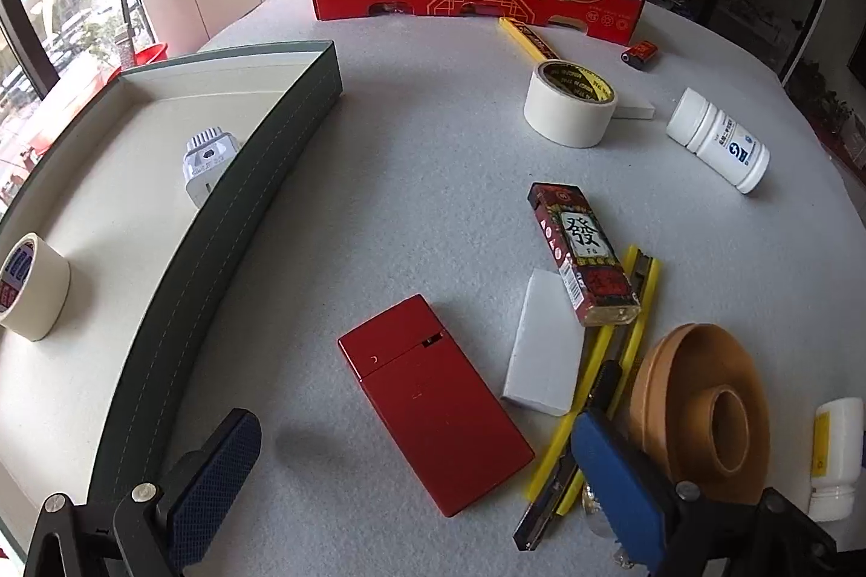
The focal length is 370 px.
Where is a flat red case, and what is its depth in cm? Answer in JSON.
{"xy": [433, 402], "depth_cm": 11.1}
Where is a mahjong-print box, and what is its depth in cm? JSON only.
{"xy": [582, 251], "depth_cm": 12.4}
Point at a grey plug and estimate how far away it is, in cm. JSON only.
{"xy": [207, 166], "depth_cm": 13.8}
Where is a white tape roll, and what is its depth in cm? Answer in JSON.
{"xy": [569, 103], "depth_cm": 14.9}
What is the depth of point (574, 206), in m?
0.139
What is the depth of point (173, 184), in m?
0.161
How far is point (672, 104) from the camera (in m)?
0.202
